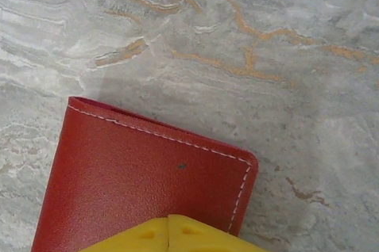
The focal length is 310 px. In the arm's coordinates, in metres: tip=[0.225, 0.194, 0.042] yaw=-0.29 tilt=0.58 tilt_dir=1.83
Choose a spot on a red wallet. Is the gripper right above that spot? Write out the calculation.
Red wallet: pixel (139, 186)
Spot straight below the gripper: (192, 208)
Error right in the image ≈ -0.012 m
Error up in the image ≈ 0.013 m
Image right, in the arm's axes = (cos(yaw), sin(yaw)) = (cos(-0.29), sin(-0.29)) = (0.958, -0.286)
Image up, in the arm's axes = (-sin(yaw), cos(yaw)) = (0.286, 0.958)
Move = error right · image right + error up · image up = -0.012 · (0.958, -0.286) + 0.013 · (0.286, 0.958) = (-0.008, 0.016) m
Target = tip + move = (0.225, 0.194) + (-0.008, 0.016) = (0.217, 0.210) m
Distance to move = √((-0.008)² + 0.016²) = 0.018 m
Lined up (within 0.02 m)? 0.018 < 0.02, so yes
